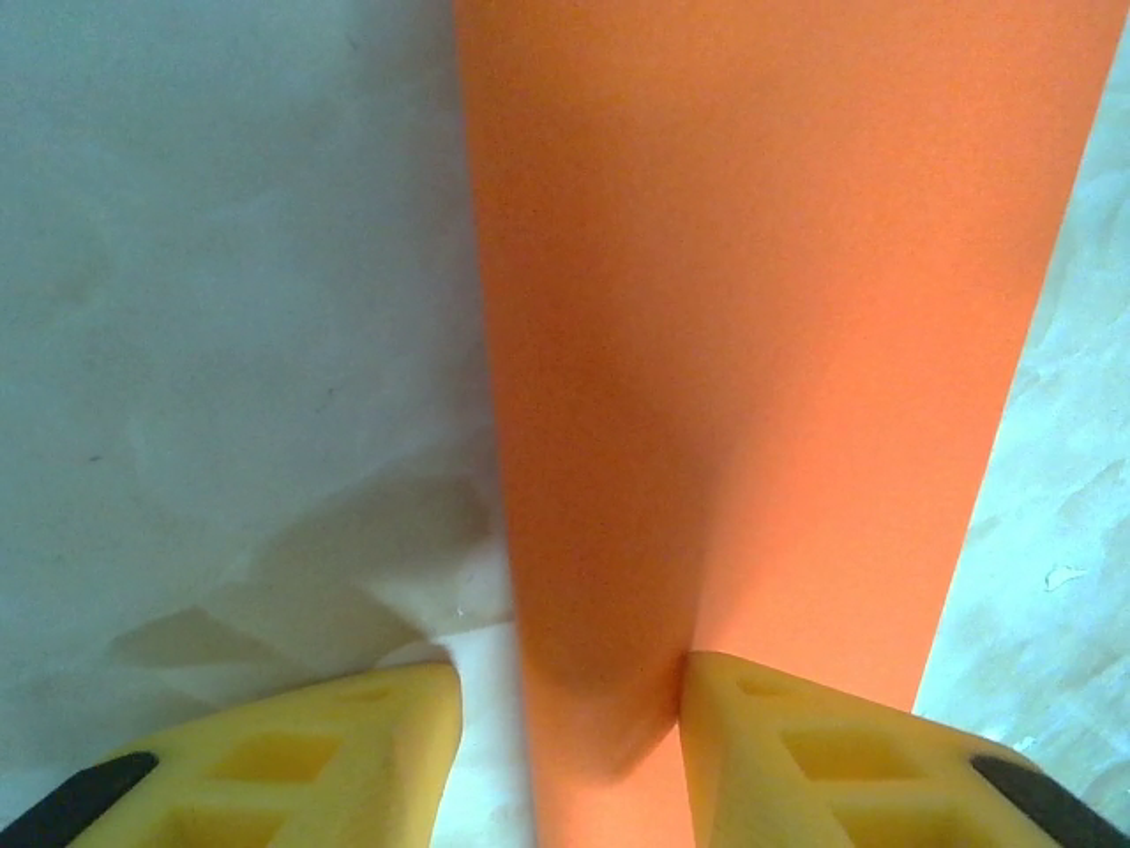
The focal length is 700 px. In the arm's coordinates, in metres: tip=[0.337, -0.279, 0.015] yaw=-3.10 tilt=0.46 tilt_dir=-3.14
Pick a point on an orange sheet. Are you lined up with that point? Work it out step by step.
Orange sheet: at (770, 219)
Where the gripper would land: (557, 680)
Offset right in the picture: about 0.025 m
Offset up in the picture: about 0.059 m
Picture right, in the arm's axes = (cos(yaw), sin(yaw)) = (cos(-3.10), sin(-3.10)) = (-0.999, -0.042)
Picture up, in the arm's axes = (-sin(yaw), cos(yaw)) = (0.042, -0.999)
Move = offset right * picture right + offset up * picture up = 0.025 * (-0.999, -0.042) + 0.059 * (0.042, -0.999) = (-0.022, -0.060) m
New position = tip + move = (0.337, -0.279) + (-0.022, -0.060) = (0.315, -0.339) m
Length of the move = sqrt((-0.022)^2 + (-0.060)^2) = 0.064 m
Lined up (within 0.02 m)? 0.064 >= 0.02, so no
